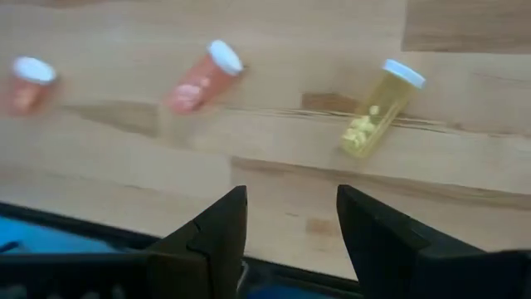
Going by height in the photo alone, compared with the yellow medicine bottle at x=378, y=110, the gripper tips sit lower.
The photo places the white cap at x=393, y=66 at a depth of 177mm.
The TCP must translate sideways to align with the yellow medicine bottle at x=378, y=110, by 64mm to the right.
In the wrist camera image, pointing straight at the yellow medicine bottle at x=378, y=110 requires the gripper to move up.
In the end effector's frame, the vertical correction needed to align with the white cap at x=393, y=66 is 45mm up.
